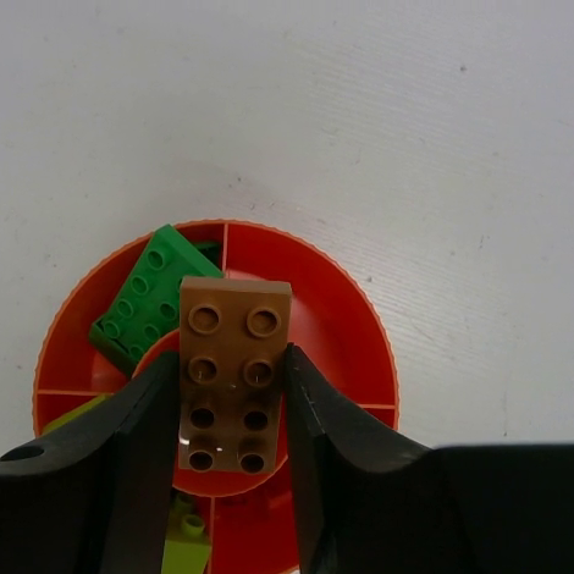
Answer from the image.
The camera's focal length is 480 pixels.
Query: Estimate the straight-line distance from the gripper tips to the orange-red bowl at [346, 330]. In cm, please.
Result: 8.7 centimetres
